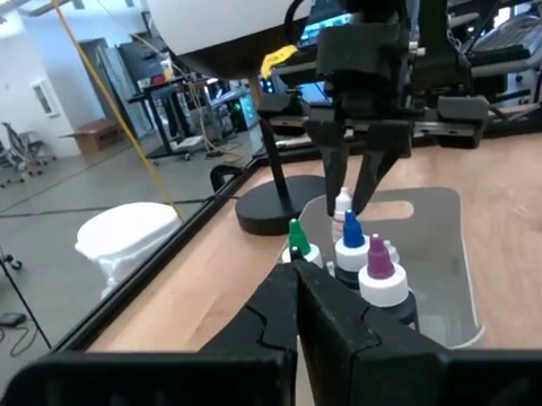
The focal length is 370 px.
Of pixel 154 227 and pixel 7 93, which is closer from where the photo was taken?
pixel 154 227

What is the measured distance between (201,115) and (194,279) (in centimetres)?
448.1

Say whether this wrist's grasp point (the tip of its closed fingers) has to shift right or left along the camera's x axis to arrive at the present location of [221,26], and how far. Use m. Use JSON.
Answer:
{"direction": "left", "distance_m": 0.059}

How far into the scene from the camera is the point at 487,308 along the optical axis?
30.3cm

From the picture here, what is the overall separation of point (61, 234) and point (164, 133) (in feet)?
6.269

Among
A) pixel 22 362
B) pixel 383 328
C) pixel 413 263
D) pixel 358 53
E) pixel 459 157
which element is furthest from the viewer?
pixel 22 362

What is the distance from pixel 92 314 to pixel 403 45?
400 millimetres

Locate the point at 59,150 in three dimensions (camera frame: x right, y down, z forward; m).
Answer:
(-3.420, -0.848, 5.757)

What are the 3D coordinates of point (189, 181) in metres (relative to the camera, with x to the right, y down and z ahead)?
(-0.821, -0.219, 3.633)

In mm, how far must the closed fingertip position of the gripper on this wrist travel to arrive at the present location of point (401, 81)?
225

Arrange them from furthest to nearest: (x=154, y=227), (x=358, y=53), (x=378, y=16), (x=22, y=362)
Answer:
(x=22, y=362), (x=154, y=227), (x=378, y=16), (x=358, y=53)

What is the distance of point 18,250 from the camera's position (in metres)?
3.082

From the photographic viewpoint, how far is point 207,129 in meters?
4.812

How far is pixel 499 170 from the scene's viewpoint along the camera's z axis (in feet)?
1.685

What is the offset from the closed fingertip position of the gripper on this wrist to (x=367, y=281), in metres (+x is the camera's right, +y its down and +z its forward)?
(0.049, 0.024, 0.100)

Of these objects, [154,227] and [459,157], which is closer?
[459,157]

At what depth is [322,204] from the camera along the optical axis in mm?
378

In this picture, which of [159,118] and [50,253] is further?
[159,118]

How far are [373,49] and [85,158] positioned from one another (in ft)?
20.456

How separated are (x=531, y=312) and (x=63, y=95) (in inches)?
256.90

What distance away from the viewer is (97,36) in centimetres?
497.9

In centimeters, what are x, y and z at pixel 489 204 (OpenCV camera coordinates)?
(26.0, 0.2, 44.3)

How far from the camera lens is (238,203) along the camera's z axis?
0.567 meters

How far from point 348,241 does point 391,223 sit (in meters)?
0.137

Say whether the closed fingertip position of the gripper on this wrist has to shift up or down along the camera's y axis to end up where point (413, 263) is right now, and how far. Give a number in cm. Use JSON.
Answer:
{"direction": "down", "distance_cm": 4.0}

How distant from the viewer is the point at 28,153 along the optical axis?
18.278 ft

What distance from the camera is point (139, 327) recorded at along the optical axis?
388 millimetres
